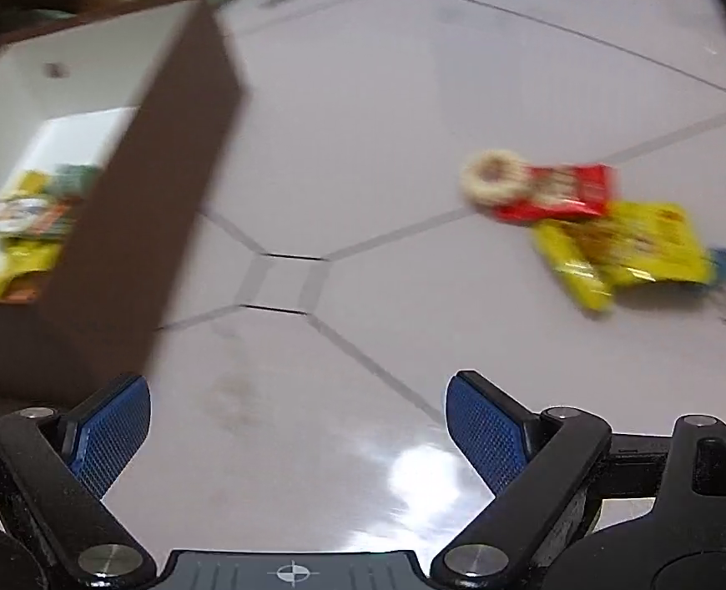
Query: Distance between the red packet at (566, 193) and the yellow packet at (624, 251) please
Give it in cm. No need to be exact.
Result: About 6 cm
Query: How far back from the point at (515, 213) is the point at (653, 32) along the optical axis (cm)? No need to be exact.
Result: About 11 cm
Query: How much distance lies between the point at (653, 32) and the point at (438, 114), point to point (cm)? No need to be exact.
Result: About 25 cm
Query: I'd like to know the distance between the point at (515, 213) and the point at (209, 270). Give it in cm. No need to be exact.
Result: About 22 cm
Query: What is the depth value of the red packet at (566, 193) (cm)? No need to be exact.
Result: About 40 cm
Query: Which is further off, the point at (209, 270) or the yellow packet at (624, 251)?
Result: The point at (209, 270)
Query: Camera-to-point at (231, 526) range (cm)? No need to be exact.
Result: About 32 cm
